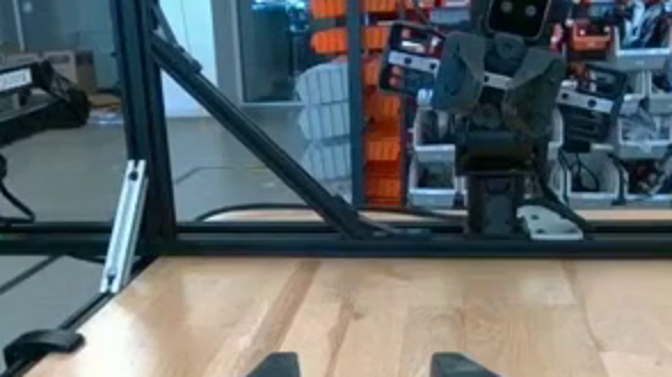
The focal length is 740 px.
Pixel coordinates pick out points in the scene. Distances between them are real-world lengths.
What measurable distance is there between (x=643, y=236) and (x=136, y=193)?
500 mm

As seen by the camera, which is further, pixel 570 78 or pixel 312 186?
pixel 312 186

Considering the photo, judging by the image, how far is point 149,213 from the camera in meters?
0.780

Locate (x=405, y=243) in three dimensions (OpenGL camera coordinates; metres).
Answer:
(0.068, -0.056, -0.748)

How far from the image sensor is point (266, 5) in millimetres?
5175

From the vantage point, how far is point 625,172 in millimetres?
2275

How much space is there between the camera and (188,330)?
23.26 inches

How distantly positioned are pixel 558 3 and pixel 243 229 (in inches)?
15.59

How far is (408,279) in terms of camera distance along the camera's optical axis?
2.250 ft

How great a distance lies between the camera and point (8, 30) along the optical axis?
5.256 metres

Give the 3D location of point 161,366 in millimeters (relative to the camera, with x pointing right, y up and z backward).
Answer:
(-129, -131, -527)

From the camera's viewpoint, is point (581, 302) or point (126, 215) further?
point (126, 215)

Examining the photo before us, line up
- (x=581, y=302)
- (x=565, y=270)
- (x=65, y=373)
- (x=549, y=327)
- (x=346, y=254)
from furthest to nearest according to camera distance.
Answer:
(x=346, y=254), (x=565, y=270), (x=581, y=302), (x=549, y=327), (x=65, y=373)

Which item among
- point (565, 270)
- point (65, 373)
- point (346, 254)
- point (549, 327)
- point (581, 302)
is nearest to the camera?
point (65, 373)

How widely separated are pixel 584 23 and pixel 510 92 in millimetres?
1785

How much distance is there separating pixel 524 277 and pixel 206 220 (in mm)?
362

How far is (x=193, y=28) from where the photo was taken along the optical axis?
5.233m

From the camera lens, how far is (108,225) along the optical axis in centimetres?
82.0

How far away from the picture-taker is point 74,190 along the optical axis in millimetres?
3761

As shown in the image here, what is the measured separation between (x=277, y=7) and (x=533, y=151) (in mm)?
4635

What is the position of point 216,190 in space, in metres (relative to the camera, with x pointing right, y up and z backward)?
(-0.585, -0.015, -3.567)

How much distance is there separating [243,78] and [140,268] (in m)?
4.636

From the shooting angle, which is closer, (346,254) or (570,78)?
(570,78)
